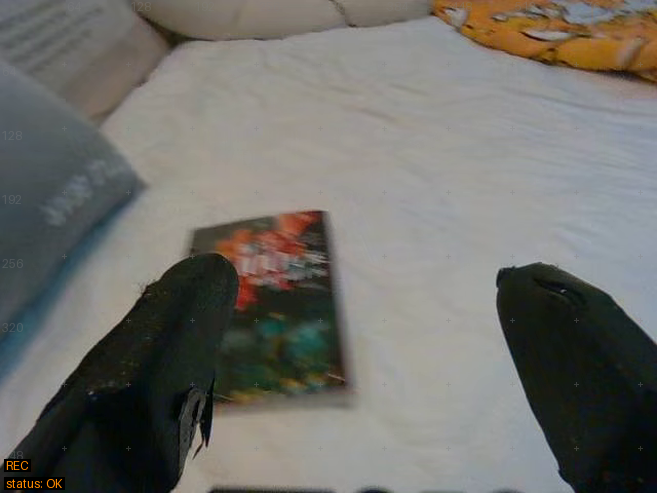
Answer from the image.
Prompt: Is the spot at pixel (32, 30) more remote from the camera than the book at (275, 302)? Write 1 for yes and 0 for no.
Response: 1

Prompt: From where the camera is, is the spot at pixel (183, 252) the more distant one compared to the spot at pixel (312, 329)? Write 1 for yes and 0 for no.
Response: 1

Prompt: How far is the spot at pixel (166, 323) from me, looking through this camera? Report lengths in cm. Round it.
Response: around 7 centimetres

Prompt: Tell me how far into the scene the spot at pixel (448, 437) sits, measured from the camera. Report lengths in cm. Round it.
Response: around 28 centimetres

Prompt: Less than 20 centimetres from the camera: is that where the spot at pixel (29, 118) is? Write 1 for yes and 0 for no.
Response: 0

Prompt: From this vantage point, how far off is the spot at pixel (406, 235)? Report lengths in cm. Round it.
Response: around 44 centimetres

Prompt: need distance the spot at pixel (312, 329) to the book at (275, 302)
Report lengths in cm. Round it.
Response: around 4 centimetres

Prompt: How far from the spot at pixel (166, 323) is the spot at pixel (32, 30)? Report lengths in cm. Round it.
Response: around 79 centimetres

